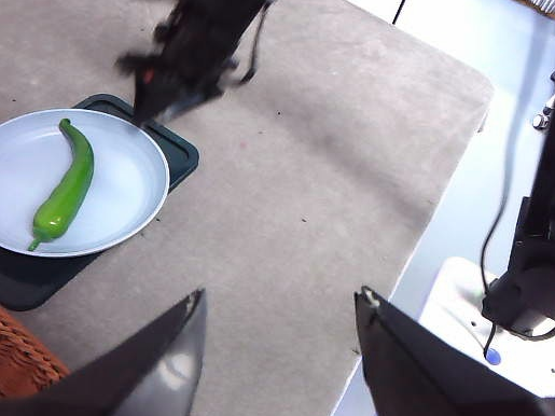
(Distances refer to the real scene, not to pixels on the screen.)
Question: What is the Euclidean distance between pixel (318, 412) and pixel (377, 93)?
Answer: 50.8 cm

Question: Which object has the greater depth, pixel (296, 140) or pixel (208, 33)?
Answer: Pixel (296, 140)

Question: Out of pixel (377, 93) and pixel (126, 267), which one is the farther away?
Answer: Pixel (377, 93)

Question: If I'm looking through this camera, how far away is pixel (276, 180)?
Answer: 60.9 cm

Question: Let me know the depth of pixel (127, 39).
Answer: 71.2 cm

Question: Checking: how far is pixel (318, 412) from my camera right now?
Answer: 44.5 cm

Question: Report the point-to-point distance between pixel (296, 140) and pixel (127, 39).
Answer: 29.1 cm

